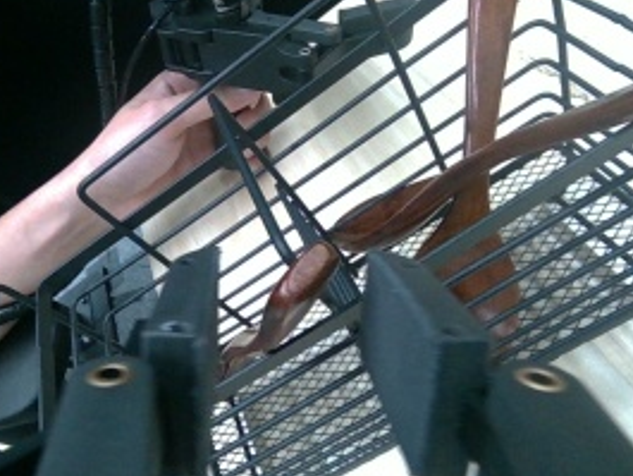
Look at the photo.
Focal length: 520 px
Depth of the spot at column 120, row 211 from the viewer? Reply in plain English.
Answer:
Along the camera's viewing axis, the spot at column 120, row 211 is 30.4 cm out.
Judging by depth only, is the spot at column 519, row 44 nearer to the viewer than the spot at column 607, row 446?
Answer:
No.
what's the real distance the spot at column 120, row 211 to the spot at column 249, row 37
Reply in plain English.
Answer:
The distance from the spot at column 120, row 211 to the spot at column 249, row 37 is 13.1 cm.
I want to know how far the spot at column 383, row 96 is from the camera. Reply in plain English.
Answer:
The distance from the camera to the spot at column 383, row 96 is 33.8 cm.
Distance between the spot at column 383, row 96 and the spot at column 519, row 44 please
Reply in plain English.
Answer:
The Euclidean distance from the spot at column 383, row 96 to the spot at column 519, row 44 measures 7.9 cm.
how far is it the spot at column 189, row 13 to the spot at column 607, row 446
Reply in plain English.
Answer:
The spot at column 189, row 13 and the spot at column 607, row 446 are 25.2 cm apart.
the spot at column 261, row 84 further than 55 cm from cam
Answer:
No.
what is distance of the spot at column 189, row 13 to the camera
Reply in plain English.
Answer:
Looking through the camera, the spot at column 189, row 13 is about 25.3 cm away.
